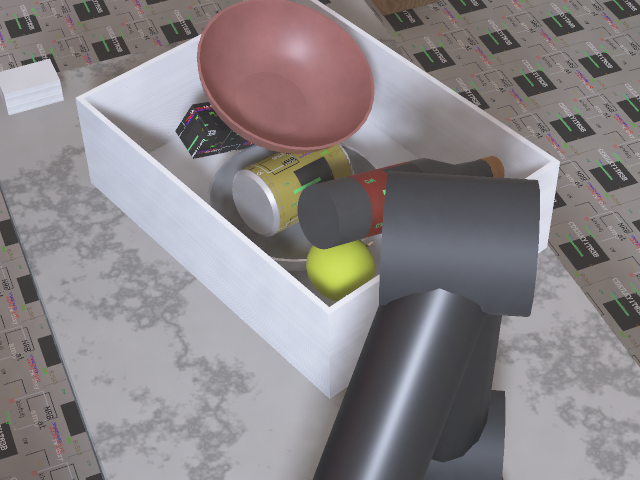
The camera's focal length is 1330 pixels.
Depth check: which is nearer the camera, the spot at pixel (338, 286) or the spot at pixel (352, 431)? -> the spot at pixel (352, 431)
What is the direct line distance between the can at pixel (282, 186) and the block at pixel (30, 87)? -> about 0.38 metres
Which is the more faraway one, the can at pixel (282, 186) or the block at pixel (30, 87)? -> the block
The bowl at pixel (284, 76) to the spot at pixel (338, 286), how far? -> about 0.28 metres
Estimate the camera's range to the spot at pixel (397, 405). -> about 0.85 metres
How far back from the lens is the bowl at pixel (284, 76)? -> about 1.42 metres
